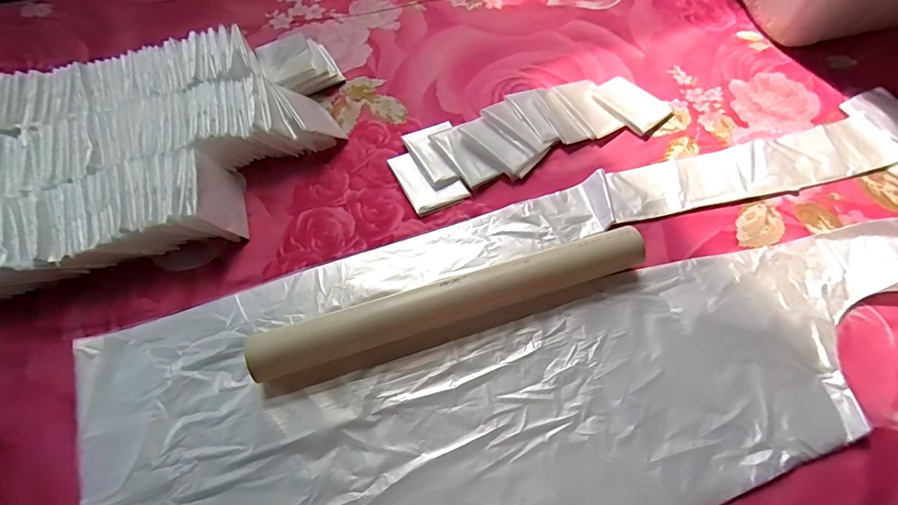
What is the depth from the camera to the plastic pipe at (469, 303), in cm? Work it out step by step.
Edges: (247, 361), (644, 242)
Physical size across the view ~ 36.6 cm
Size in the image = sqrt((644 - 247)**2 + (361 - 242)**2) = 414 px
Focal length ~ 450 px
Distance = focal length * physical size / size in the image = 450 * 36.6 / 414 = 39.8 cm
